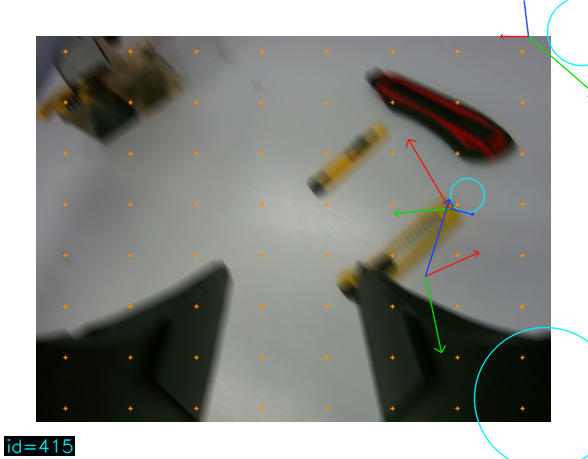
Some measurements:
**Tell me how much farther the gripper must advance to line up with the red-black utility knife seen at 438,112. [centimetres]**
That'd be 20.1 cm.

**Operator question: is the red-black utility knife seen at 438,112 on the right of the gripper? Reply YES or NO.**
YES.

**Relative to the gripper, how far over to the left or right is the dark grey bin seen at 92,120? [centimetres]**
Estimate: 28.5 cm to the left.

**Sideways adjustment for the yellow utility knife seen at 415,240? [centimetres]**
11.2 cm to the right to line up with the yellow utility knife seen at 415,240.

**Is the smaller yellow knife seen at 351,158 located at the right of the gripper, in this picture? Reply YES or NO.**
YES.

